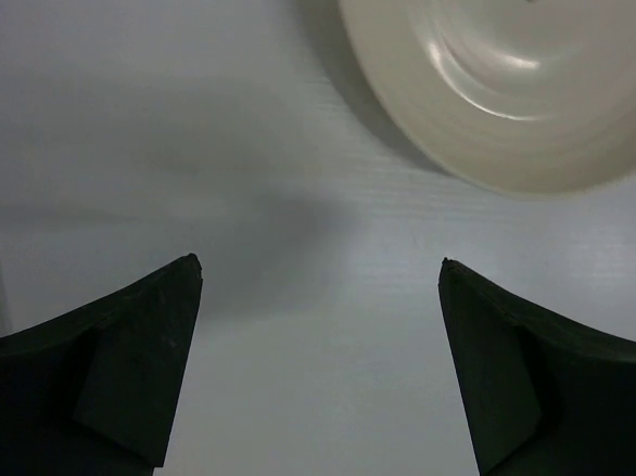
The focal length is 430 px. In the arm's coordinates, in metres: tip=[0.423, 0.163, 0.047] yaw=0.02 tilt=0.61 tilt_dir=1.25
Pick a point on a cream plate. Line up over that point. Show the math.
Cream plate: at (530, 69)
Where the gripper would land: (307, 234)
Gap right in the picture ≈ 0.095 m
Gap up in the picture ≈ 0.068 m
Picture right, in the arm's axes = (cos(yaw), sin(yaw)) = (cos(0.02), sin(0.02)) = (1.000, 0.020)
Picture up, in the arm's axes = (-sin(yaw), cos(yaw)) = (-0.020, 1.000)
Move = gap right * picture right + gap up * picture up = 0.095 * (1.000, 0.020) + 0.068 * (-0.020, 1.000) = (0.094, 0.070) m
Goal = tip + move = (0.423, 0.163) + (0.094, 0.070) = (0.517, 0.233) m
Length of the move = sqrt(0.094^2 + 0.070^2) = 0.117 m
Lined up to begin with (within 0.02 m)? 0.117 >= 0.02, so no
